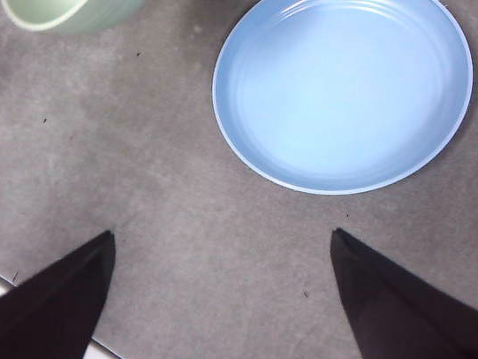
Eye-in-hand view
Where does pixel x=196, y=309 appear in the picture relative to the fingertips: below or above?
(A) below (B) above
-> A
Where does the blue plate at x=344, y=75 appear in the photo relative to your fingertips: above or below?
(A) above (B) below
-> A
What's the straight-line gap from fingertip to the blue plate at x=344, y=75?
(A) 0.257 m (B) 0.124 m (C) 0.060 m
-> A
